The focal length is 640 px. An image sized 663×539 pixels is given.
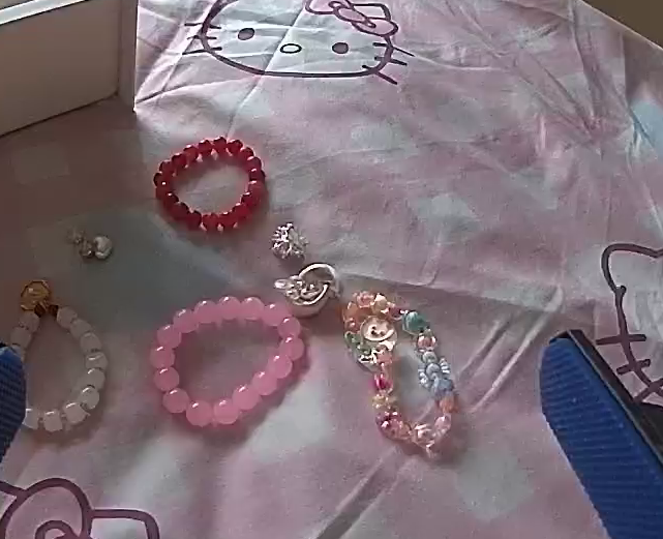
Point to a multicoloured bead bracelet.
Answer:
(402, 383)

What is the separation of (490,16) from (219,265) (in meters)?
0.350

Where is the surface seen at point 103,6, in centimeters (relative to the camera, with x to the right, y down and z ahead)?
(-13.8, -15.7, 34.5)

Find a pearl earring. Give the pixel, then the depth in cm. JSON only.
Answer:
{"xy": [92, 243], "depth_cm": 33.2}

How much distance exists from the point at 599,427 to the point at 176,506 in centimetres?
20.6

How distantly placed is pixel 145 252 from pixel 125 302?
0.114ft

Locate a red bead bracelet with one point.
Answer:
(211, 184)

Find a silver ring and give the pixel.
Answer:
[309,288]

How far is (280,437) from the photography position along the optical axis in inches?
11.22

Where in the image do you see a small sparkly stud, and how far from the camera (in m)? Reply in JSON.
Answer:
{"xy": [287, 238], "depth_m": 0.356}

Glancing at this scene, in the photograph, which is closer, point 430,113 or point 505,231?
point 505,231

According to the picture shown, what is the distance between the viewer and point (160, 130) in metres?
0.402

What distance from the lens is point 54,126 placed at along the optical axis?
39.0 centimetres

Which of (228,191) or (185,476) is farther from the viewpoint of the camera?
(228,191)

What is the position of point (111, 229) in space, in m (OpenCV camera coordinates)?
(-0.124, -0.021, 0.345)

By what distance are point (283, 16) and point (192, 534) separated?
39.1cm

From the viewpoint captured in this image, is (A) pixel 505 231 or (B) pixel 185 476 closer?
(B) pixel 185 476

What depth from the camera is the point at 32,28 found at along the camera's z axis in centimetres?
32.2

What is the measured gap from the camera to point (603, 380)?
101mm

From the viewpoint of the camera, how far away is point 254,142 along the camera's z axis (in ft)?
1.300

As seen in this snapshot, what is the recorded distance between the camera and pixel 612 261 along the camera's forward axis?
366 mm

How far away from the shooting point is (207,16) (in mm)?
472

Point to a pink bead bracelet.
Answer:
(227,360)
